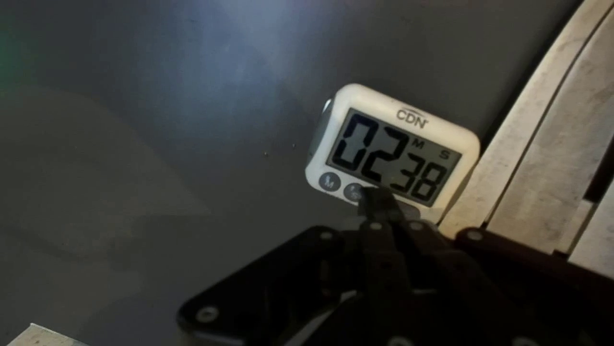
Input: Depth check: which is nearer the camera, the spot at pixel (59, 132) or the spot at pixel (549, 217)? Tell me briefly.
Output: The spot at pixel (549, 217).
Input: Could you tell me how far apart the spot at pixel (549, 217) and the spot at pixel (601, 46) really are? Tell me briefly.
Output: Around 9.2cm.
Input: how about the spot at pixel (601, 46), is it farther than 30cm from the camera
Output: No.
